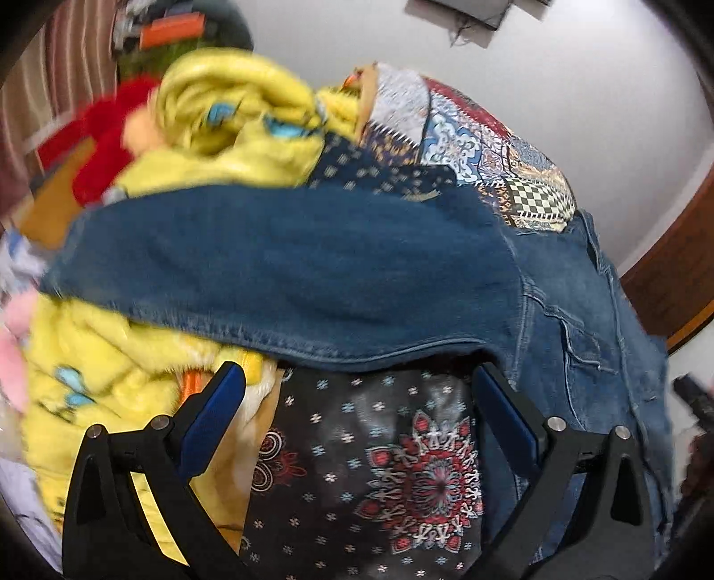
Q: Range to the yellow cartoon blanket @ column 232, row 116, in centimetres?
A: ~21.4 centimetres.
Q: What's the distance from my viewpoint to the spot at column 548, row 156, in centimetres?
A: ~112.6 centimetres.
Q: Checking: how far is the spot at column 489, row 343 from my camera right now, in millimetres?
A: ~166 millimetres.
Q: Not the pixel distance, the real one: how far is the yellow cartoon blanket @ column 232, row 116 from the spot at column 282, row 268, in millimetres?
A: ~179 millimetres.
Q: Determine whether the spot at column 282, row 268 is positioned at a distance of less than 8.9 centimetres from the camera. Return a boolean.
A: False
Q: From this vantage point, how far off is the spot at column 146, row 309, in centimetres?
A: ~13.8 centimetres.
